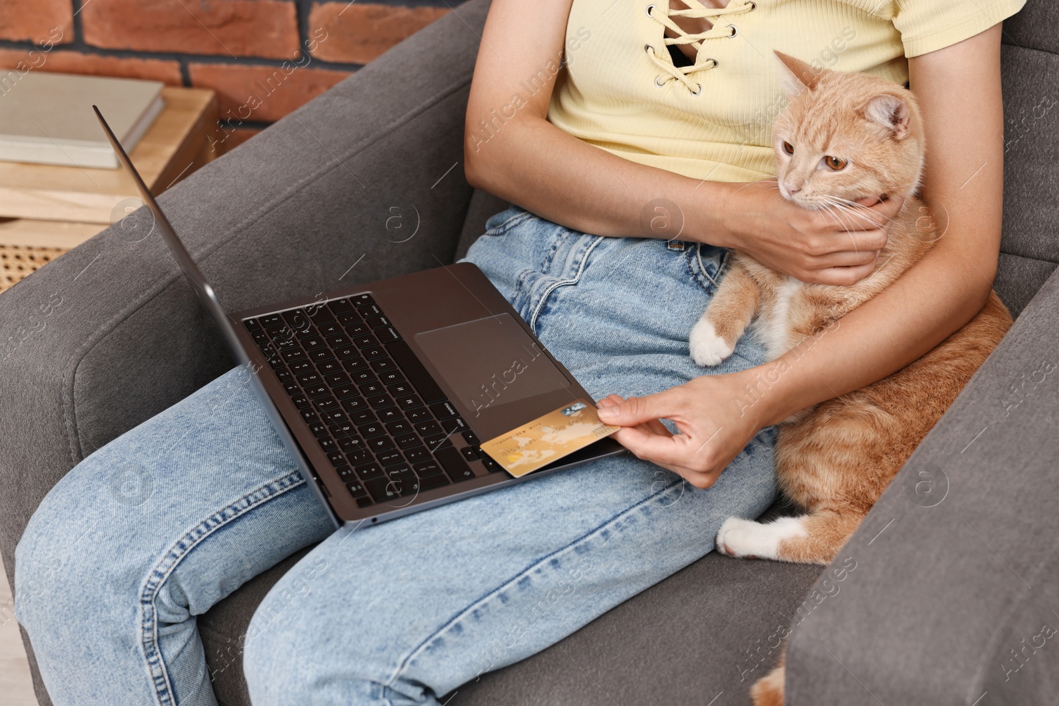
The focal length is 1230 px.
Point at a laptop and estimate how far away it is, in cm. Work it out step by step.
Pixel: (389, 381)
Edges: (92, 106), (613, 453)
Size in the image = √((613 - 92)² + (453 - 106)²) = 626 px
True size ≈ 36.0 cm
Depth = focal length × true size / size in the image = 1230 × 36.0 / 626 = 70.7 cm
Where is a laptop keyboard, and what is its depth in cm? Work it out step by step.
Pixel: (367, 398)
Edges: (284, 311), (449, 483)
Size in the image = √((449 - 284)² + (483 - 311)²) = 238 px
True size ≈ 13.6 cm
Depth = focal length × true size / size in the image = 1230 × 13.6 / 238 = 70.3 cm
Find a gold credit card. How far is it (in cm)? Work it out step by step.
Pixel: (548, 439)
Edges: (492, 458), (619, 427)
Size in the image = √((619 - 492)² + (458 - 427)²) = 131 px
True size ≈ 7.1 cm
Depth = focal length × true size / size in the image = 1230 × 7.1 / 131 = 66.7 cm
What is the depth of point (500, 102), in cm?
81.5
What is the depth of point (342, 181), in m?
0.856
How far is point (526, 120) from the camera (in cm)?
80.3
